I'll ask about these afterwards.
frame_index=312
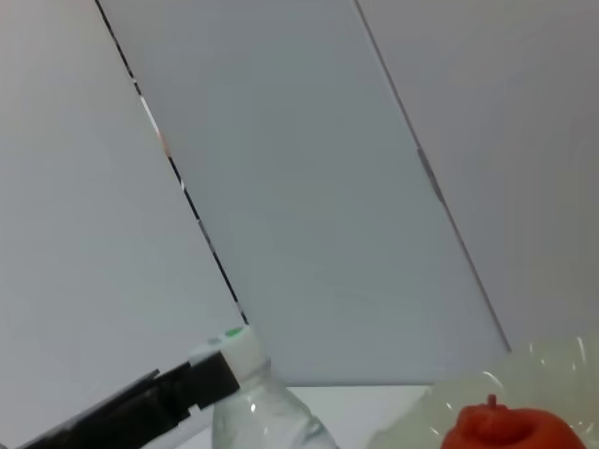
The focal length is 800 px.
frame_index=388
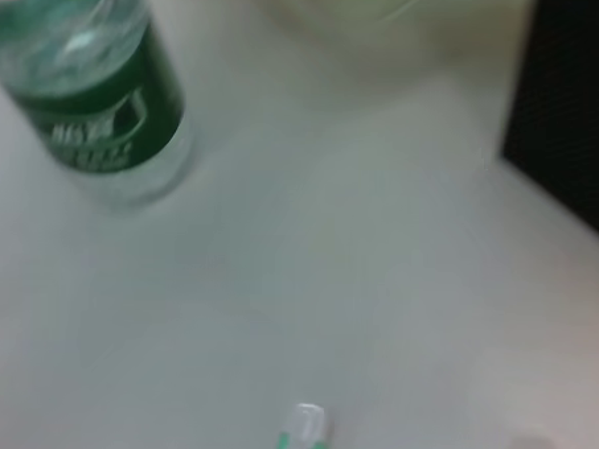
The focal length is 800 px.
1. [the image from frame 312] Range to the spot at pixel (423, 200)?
Approx. 66.6 centimeters
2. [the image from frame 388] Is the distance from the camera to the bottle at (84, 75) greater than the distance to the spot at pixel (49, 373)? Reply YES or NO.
NO
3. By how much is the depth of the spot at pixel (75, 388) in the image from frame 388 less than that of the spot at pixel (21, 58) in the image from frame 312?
60.7 centimeters
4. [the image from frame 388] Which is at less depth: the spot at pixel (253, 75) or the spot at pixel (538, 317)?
The spot at pixel (538, 317)
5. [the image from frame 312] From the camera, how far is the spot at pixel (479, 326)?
Approx. 67.4 centimeters
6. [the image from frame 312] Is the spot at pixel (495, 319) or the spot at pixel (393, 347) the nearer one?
The spot at pixel (495, 319)
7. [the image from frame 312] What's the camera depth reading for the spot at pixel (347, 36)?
Approx. 66.1 centimeters
